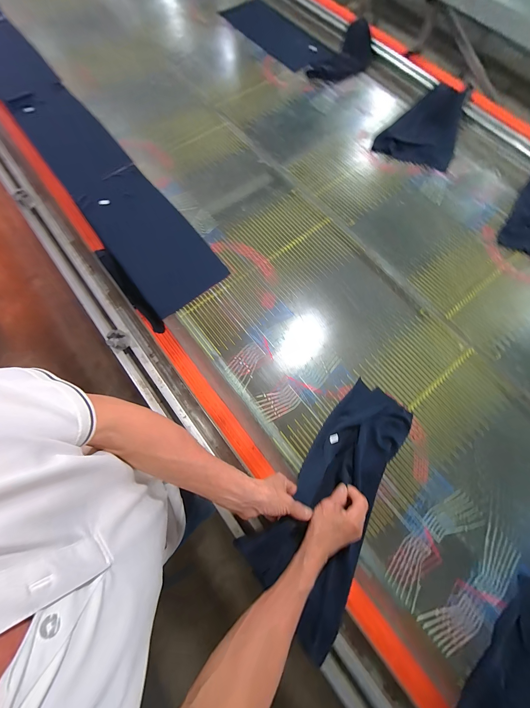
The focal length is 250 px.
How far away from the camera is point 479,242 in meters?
0.686

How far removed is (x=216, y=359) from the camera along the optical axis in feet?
1.881

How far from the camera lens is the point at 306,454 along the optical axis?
506mm

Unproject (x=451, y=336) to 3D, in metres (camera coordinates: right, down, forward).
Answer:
(0.448, -0.042, 0.593)

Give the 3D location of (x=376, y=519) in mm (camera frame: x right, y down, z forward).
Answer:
(217, 320, 479)

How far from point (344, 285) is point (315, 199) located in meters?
0.290

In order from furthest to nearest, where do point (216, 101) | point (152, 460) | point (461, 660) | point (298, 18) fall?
point (298, 18) → point (216, 101) → point (461, 660) → point (152, 460)

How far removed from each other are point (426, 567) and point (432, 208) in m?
0.878

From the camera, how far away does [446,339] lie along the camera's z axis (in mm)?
590

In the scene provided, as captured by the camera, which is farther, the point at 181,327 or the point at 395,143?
the point at 395,143

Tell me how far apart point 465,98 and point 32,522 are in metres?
1.385

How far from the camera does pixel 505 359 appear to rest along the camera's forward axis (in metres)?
0.591

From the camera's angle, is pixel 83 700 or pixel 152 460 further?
pixel 152 460

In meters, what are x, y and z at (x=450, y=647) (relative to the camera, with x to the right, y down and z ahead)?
(0.315, 0.499, 0.420)

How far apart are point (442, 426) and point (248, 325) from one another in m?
0.483

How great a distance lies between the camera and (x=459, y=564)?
0.460 m

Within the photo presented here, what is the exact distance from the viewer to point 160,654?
0.872 metres

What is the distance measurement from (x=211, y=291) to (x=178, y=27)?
4.514 ft

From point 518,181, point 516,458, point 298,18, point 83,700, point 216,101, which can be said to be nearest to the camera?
point 83,700

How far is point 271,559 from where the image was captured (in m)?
0.419

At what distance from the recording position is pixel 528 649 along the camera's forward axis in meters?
0.416

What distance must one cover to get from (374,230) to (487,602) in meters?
0.827

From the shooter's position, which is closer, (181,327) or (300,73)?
(181,327)
